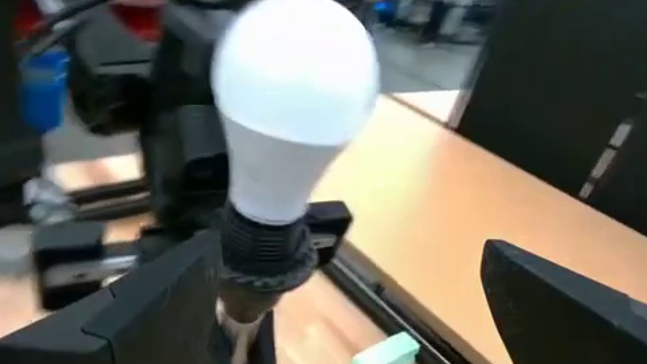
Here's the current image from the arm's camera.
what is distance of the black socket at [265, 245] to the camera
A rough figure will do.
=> Approximately 7 inches
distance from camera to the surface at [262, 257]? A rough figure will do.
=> Approximately 7 inches
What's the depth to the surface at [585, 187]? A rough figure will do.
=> Approximately 46 inches
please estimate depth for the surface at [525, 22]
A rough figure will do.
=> Approximately 49 inches
